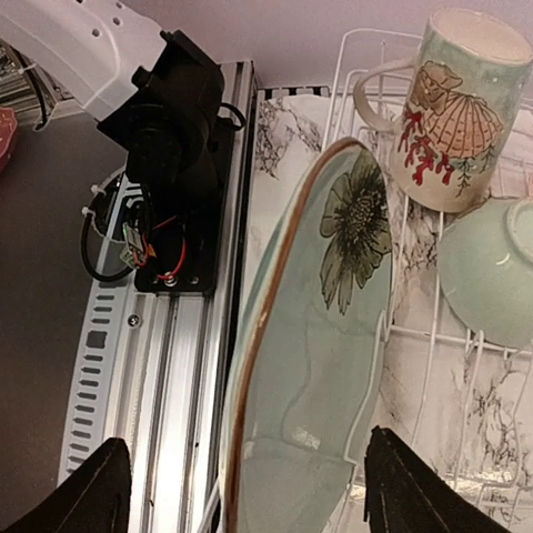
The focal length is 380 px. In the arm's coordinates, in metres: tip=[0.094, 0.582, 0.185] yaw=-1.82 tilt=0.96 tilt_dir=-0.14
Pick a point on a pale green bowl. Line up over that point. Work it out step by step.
Pale green bowl: at (508, 269)
Spot straight below the gripper: (244, 457)
Gap right in the picture ~ 0.155 m
Gap up in the picture ~ 0.092 m
Picture right, in the arm's axes = (cos(yaw), sin(yaw)) = (cos(-1.82), sin(-1.82)) = (-0.247, -0.969)
Picture up, in the arm's axes = (-sin(yaw), cos(yaw)) = (0.969, -0.247)
Move = gap right * picture right + gap up * picture up = 0.155 * (-0.247, -0.969) + 0.092 * (0.969, -0.247) = (0.051, -0.173) m
New position = tip + move = (0.094, 0.582) + (0.051, -0.173) = (0.145, 0.409) m
Distance to move = sqrt(0.051**2 + (-0.173)**2) = 0.180 m
Lined up before the move (within 0.02 m)? 0.180 >= 0.02, so no
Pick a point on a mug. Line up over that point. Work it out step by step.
Mug: at (473, 63)
Spot straight below the gripper: (244, 457)
Gap right in the picture ~ 0.136 m
Gap up in the picture ~ 0.185 m
Picture right, in the arm's axes = (cos(yaw), sin(yaw)) = (cos(-1.82), sin(-1.82)) = (-0.247, -0.969)
Picture up, in the arm's axes = (-sin(yaw), cos(yaw)) = (0.969, -0.247)
Move = gap right * picture right + gap up * picture up = 0.136 * (-0.247, -0.969) + 0.185 * (0.969, -0.247) = (0.146, -0.177) m
New position = tip + move = (0.094, 0.582) + (0.146, -0.177) = (0.240, 0.405) m
Distance to move = sqrt(0.146**2 + (-0.177)**2) = 0.229 m
Lined up before the move (within 0.02 m)? 0.229 >= 0.02, so no
